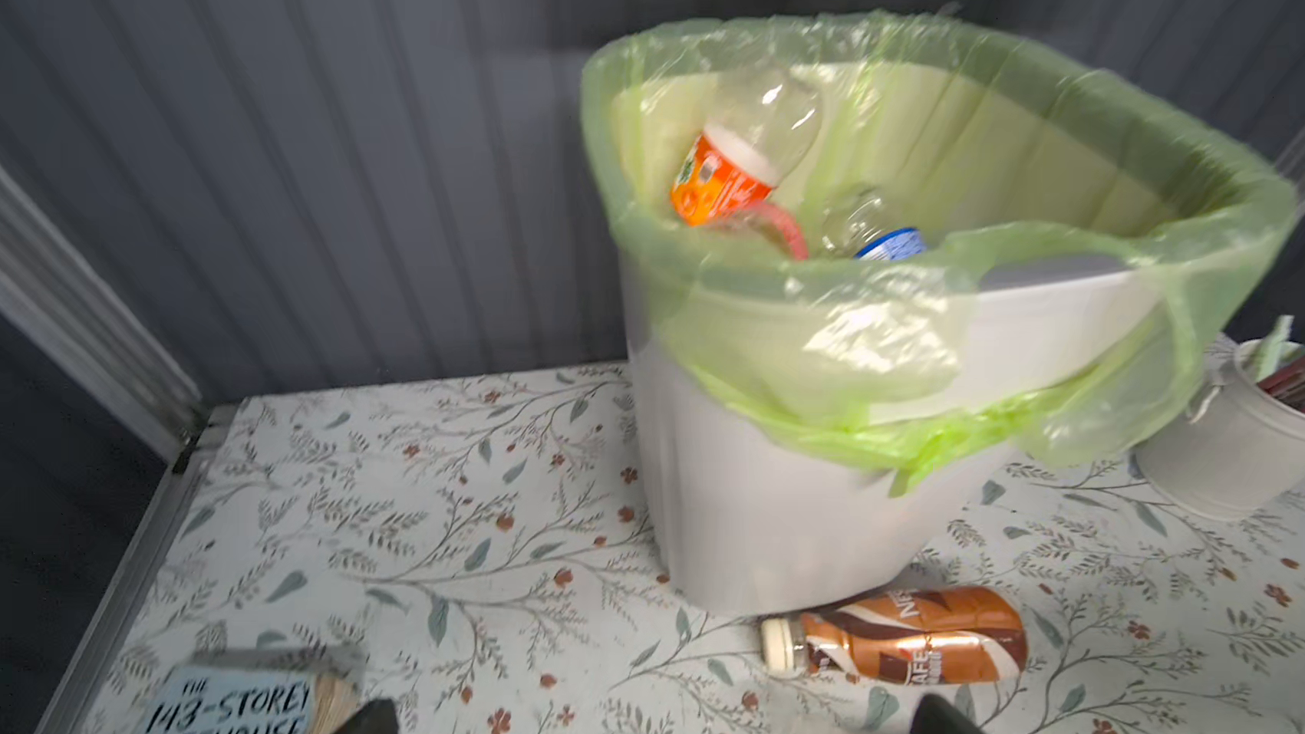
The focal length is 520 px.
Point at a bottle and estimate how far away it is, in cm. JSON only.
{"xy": [904, 637], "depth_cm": 33.8}
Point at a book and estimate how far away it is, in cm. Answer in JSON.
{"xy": [233, 724], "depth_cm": 33.2}
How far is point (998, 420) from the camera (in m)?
0.202
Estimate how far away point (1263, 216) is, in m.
0.171
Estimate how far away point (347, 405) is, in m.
0.537
